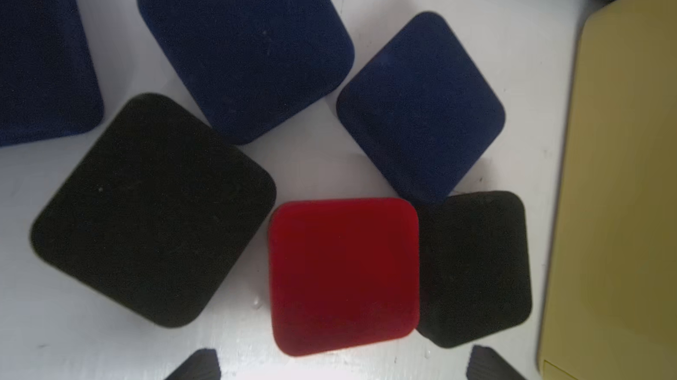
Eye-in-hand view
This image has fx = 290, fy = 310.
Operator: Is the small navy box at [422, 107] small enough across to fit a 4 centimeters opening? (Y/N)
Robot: N.
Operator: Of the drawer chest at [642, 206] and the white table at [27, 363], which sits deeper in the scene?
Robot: drawer chest
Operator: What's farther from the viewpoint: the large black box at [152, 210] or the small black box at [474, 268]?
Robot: small black box
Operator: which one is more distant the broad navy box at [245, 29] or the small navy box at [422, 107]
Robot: small navy box
